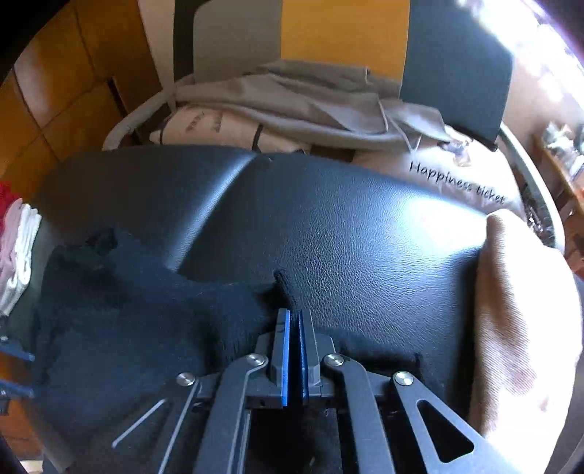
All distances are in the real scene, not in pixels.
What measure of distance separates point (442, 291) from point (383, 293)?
5.8 cm

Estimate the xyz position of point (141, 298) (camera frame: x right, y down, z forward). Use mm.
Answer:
(-109, 33, 132)

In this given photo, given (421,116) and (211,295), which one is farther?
(421,116)

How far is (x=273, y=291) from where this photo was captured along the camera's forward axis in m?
0.139

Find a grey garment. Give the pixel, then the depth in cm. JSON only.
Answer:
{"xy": [310, 98], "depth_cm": 46.0}

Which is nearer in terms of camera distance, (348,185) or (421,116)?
(348,185)

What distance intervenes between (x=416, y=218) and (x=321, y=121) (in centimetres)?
35.7

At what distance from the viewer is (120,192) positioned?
0.833 ft

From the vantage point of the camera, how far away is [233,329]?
0.391 ft

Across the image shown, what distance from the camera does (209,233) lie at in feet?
0.665

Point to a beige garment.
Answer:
(522, 310)

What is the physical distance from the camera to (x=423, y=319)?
0.151m

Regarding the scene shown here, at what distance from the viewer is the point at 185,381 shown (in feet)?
0.207

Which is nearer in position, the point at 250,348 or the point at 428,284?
the point at 250,348

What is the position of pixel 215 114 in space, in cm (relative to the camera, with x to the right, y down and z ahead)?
(-21.0, -37.9, 50.3)

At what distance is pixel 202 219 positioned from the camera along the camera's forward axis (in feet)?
0.700

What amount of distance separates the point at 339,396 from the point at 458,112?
80.5 centimetres

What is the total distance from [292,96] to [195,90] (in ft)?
1.188

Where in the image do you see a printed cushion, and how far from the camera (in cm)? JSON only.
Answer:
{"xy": [456, 182], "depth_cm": 39.8}

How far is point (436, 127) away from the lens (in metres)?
0.401
